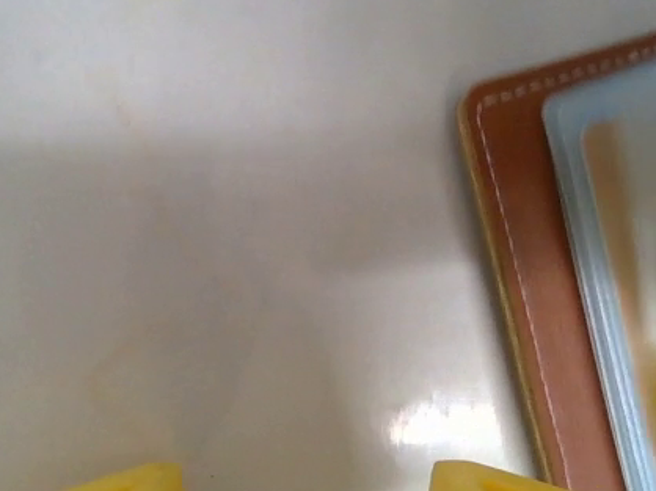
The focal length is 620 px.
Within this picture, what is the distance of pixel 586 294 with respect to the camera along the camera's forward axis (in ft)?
0.364

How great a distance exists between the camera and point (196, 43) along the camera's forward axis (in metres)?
0.091

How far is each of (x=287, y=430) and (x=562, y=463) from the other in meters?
0.051

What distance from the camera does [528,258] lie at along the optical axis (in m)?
0.107

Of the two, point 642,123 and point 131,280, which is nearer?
point 131,280

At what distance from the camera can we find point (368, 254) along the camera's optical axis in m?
0.102

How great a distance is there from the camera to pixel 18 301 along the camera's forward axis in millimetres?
85

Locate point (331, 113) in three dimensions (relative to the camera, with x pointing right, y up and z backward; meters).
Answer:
(0.000, 0.021, -0.099)

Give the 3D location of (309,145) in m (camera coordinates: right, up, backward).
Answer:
(-0.003, 0.016, -0.098)

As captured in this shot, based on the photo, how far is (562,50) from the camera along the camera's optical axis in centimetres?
11.2

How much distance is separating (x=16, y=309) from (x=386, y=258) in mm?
58

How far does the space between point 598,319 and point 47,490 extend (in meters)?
0.096

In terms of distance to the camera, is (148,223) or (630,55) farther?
(630,55)

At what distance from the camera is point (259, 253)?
97 mm

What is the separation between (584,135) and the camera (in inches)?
4.27

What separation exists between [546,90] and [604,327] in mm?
43

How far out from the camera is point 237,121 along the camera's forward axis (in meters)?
0.094

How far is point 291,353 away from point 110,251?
3.2cm

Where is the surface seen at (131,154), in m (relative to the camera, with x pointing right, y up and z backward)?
(-0.029, 0.013, -0.089)
